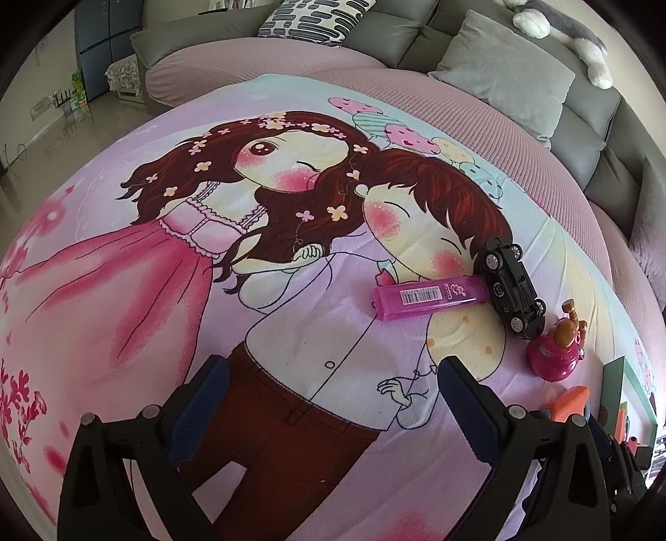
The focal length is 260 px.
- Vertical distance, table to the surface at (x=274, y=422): 0.000 metres
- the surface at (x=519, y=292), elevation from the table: 0.023 metres
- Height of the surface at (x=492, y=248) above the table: 0.025 metres
